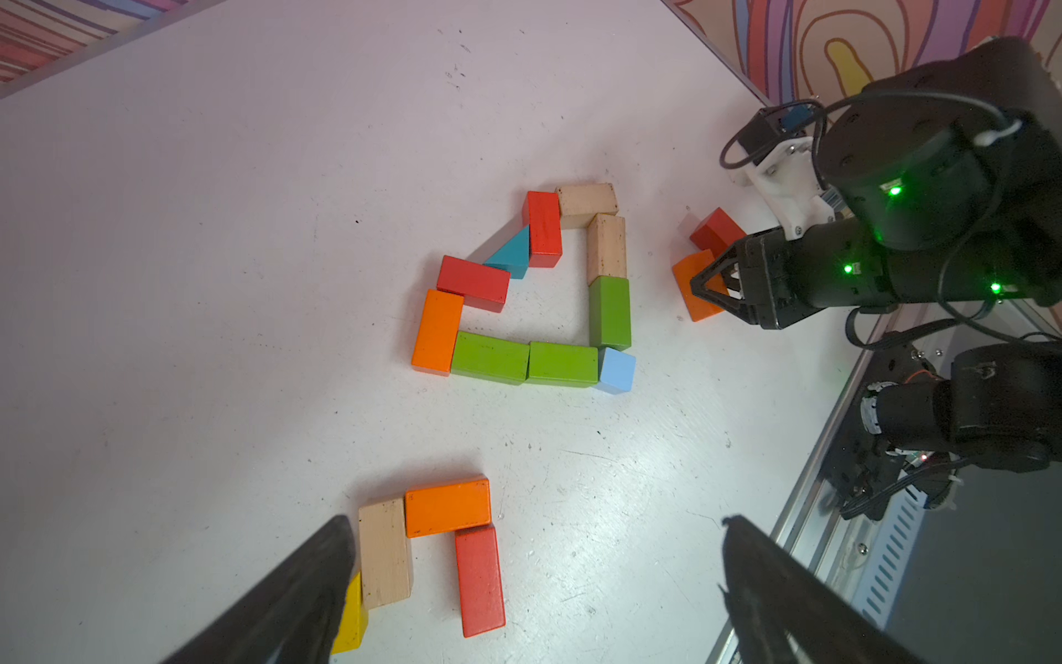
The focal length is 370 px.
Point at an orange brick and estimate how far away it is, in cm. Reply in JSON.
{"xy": [440, 319], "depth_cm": 29.7}
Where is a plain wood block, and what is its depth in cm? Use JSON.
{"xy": [584, 199], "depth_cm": 35.5}
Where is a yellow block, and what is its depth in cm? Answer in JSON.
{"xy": [355, 616], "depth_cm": 23.9}
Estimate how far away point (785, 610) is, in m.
0.071
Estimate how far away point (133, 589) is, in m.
0.241
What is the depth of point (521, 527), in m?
0.301
